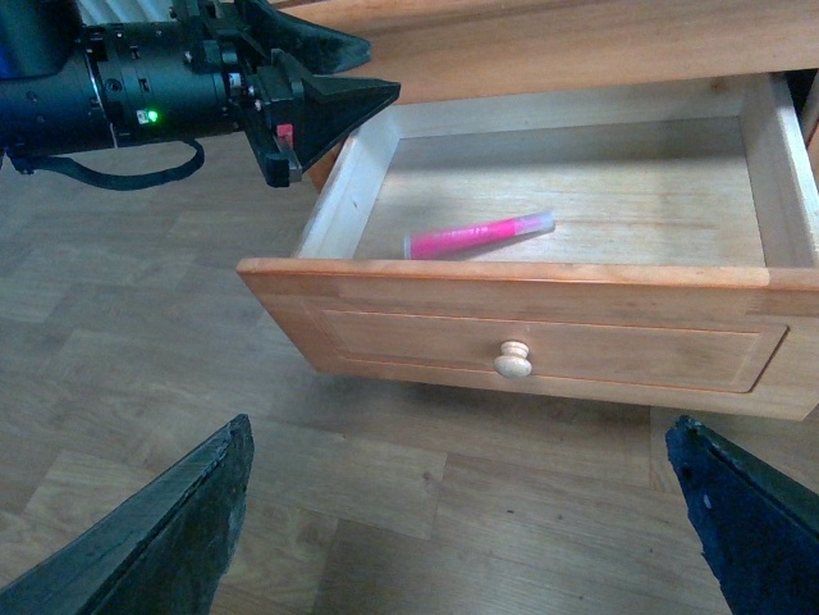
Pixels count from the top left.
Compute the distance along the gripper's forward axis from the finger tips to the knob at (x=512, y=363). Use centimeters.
About 18.8 centimeters.
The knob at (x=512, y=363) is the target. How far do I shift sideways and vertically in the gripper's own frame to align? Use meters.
Go 0.056 meters right and 0.118 meters down.
